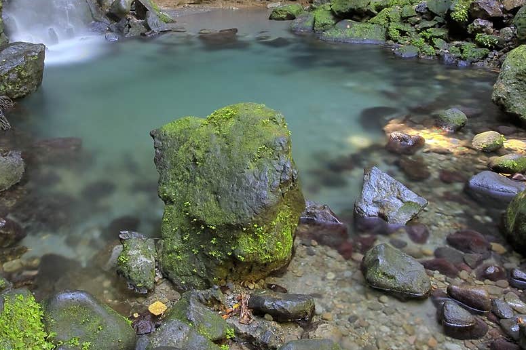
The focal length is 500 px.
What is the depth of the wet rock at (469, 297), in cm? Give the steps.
Opposite edges: (447, 287), (491, 305)
Real span ~ 36.1 cm
Span in the image = sqrt((491 - 447)**2 + (305 - 287)**2) = 48 px
Distance = focal length * real span / span in the image = 500 * 36.1 / 48 = 376.0 cm
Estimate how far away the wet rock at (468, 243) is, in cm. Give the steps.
Opposite edges: (446, 240), (489, 243)
Real span ~ 39.4 cm
Span in the image = sqrt((489 - 446)**2 + (243 - 240)**2) = 43 px
Distance = focal length * real span / span in the image = 500 * 39.4 / 43 = 458.1 cm
